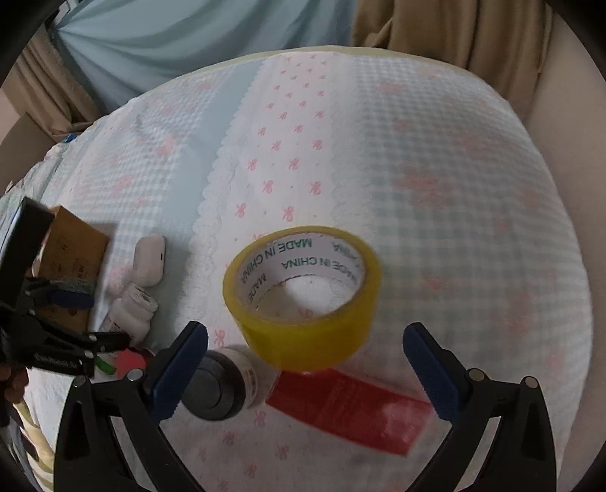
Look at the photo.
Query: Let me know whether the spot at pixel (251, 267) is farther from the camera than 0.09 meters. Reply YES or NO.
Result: YES
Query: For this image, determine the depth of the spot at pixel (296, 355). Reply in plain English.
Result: Looking through the camera, the spot at pixel (296, 355) is about 0.114 meters away.
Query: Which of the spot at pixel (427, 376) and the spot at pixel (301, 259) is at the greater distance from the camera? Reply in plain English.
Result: Depth comparison of the spot at pixel (427, 376) and the spot at pixel (301, 259): the farther is the spot at pixel (301, 259).
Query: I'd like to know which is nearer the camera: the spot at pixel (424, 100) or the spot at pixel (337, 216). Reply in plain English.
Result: The spot at pixel (424, 100) and the spot at pixel (337, 216) differ in depth, and the closer of them is the spot at pixel (337, 216).
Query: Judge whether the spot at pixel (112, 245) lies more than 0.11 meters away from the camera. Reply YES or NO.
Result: YES
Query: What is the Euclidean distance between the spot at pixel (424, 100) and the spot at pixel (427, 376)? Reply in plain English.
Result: As the crow flies, the spot at pixel (424, 100) to the spot at pixel (427, 376) is 0.333 meters.
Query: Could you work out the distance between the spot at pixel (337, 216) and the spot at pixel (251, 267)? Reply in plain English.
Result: The direct distance between the spot at pixel (337, 216) and the spot at pixel (251, 267) works out to 0.085 meters.
